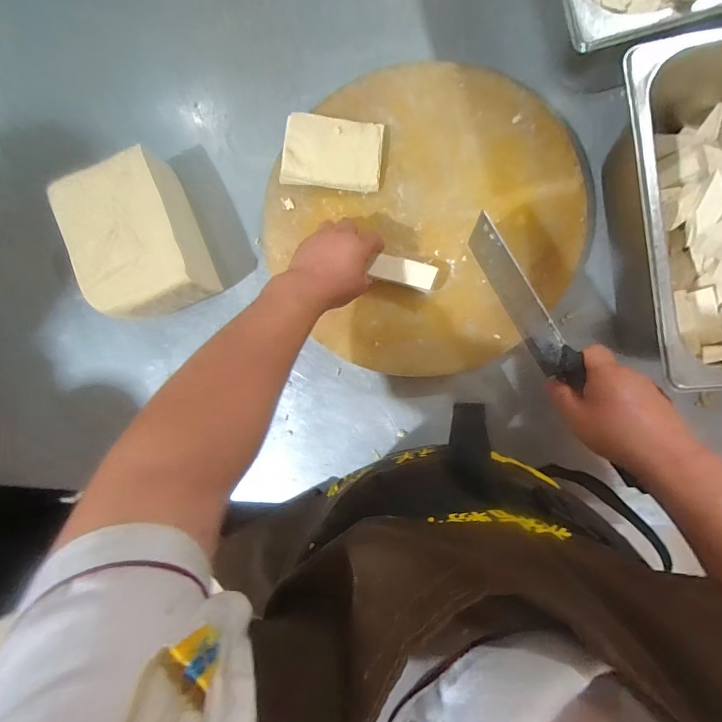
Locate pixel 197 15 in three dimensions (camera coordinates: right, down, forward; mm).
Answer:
(-245, -518, 597)

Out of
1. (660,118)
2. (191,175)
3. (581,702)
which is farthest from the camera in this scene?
(191,175)

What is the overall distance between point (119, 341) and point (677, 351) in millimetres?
644

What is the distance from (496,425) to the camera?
508mm

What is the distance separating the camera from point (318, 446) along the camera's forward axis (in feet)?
1.732

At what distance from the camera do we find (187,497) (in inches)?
10.45

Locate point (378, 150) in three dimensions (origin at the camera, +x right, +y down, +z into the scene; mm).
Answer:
(22, -264, 500)

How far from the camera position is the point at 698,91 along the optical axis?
1.455 feet

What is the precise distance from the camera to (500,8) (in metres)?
0.533

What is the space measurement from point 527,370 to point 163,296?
1.525 ft

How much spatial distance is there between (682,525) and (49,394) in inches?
31.88

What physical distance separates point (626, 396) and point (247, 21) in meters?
0.706

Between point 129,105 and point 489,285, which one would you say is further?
point 129,105

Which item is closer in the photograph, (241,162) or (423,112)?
(423,112)

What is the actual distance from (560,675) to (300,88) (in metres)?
0.687

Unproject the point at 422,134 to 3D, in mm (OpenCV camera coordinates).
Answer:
(78, -287, 503)

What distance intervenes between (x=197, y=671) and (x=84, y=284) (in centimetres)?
49.8

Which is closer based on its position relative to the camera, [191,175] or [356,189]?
[356,189]

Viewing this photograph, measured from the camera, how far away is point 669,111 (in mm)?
461

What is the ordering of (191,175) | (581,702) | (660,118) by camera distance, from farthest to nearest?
(191,175), (660,118), (581,702)

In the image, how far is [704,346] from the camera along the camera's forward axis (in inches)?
17.29

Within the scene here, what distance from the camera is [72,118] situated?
597 mm

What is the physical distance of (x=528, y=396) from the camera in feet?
1.626
